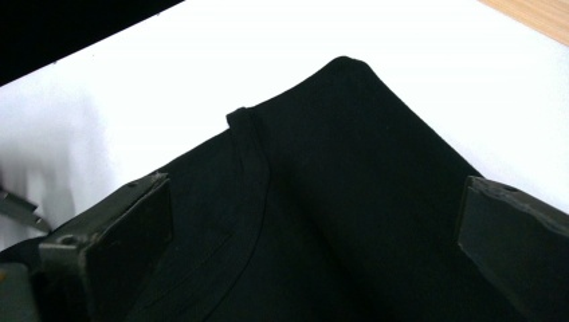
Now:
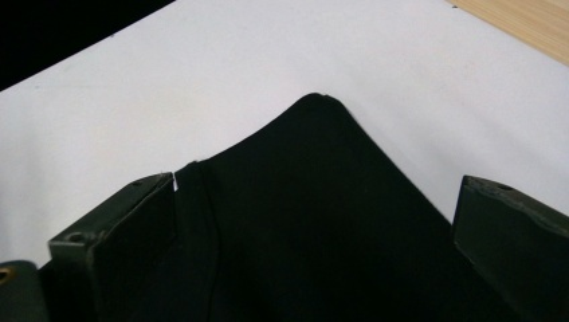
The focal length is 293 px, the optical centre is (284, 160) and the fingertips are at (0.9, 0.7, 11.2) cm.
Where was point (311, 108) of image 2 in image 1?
[342, 68]
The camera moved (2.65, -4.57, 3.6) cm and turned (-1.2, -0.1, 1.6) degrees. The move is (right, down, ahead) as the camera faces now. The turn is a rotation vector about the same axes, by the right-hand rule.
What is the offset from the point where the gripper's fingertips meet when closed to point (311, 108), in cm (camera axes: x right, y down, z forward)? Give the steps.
In image 1: (342, 68)
Lens distortion: small
Without the rotation = (342, 68) rotated by (1.2, 0.1, -1.6) degrees = (340, 60)
Parallax in y = 60 - 108 = -48 px
Pixels from centre = 60 - 160 = -100 px
Depth = (focal length * move down - pixels from centre * move ahead) / parallax = (293 * (-4.57) - (-100) * 3.6) / (-48) = (-1339.01 - (-360)) / (-48) = -979.01 / (-48) = 20.4 cm
Right of the camera = (x - centre x) * depth / focal length = (311 - 284) * 20.4 / 293 = 1.9 cm
Down from the camera = (y - centre y) * depth / focal length = (108 - 160) * 20.4 / 293 = -3.6 cm
Offset = (right, down, depth) - fingertips = (1.9, -3.6, 20.4) - (0.9, 0.7, 11.2) = (1.0, -4.3, 9.2) cm
Would the fingertips close on that exact spot? no
